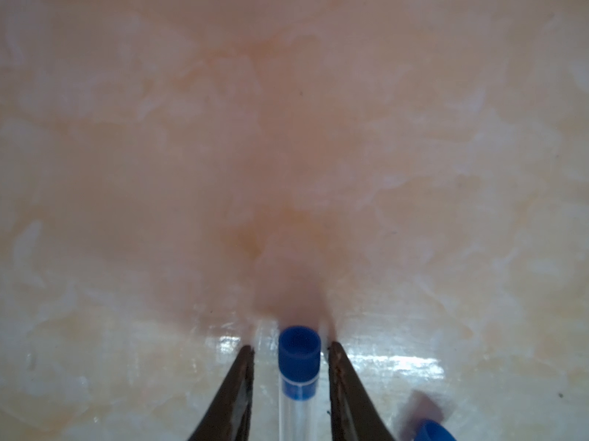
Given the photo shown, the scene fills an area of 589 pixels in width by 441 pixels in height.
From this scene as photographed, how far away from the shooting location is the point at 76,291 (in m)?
0.095

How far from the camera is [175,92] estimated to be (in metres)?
0.077

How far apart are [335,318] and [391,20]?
9.4 cm

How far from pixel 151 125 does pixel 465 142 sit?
102 millimetres

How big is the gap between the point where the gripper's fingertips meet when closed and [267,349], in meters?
0.008

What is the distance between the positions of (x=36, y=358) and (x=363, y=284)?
0.460 feet

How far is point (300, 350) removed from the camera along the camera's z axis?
0.089 m

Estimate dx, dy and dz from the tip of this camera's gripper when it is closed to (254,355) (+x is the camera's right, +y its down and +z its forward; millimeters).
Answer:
(-13, 2, 4)

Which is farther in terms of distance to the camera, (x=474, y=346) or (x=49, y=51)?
(x=474, y=346)

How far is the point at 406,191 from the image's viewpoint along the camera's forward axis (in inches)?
3.29

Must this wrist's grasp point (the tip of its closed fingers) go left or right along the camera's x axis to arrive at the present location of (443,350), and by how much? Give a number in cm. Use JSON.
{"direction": "right", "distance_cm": 6.0}

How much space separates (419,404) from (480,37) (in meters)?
0.124

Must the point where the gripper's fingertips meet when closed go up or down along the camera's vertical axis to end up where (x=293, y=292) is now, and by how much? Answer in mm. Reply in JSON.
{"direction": "up", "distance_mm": 24}

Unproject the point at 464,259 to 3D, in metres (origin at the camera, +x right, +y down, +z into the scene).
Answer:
(0.059, 0.013, 0.089)

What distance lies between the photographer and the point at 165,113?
7.9cm

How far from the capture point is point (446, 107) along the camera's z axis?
7.7 cm

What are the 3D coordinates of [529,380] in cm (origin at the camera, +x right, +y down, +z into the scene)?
(9.1, 5.8, 10.0)

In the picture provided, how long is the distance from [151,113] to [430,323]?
121 mm

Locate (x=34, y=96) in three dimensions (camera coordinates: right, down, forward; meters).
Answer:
(-0.086, -0.038, 0.078)

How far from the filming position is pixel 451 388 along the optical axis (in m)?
0.102

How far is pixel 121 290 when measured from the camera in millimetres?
94

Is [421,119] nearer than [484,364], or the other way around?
[421,119]

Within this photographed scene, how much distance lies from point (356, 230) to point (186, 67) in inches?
2.93

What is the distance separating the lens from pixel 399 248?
0.088 m
